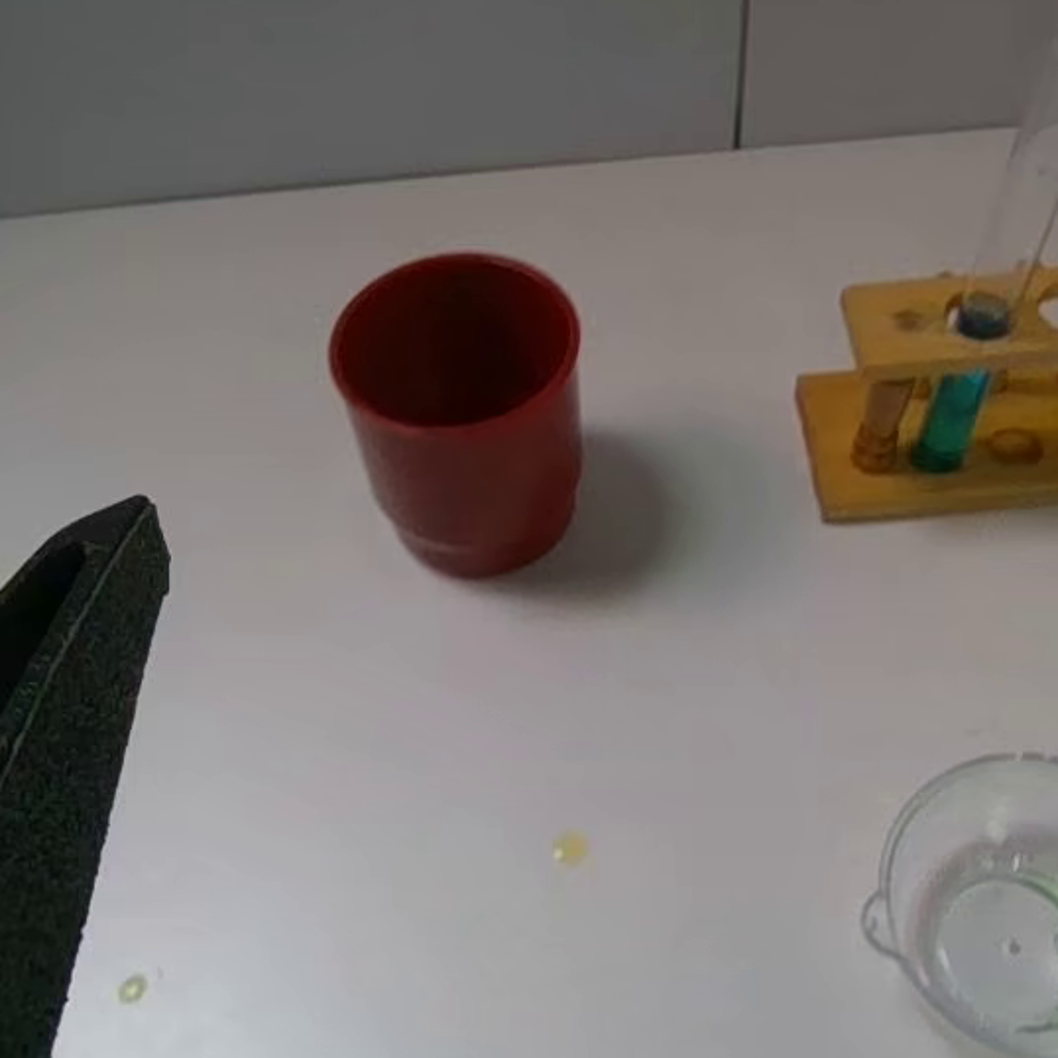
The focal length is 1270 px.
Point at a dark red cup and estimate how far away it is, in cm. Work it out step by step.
Location: (457, 335)
Edges: (424, 260), (529, 560)
Span in pixels = sqrt((529 - 424)^2 + (560 - 260)^2) = 318 px
Physical span: about 11.0 cm
Distance from the camera = focal length * physical span / span in pixels = 1270 * 11.0 / 318 = 43.9 cm
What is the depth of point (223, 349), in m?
0.533
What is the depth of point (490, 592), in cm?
45.9
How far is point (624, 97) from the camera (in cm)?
57.3
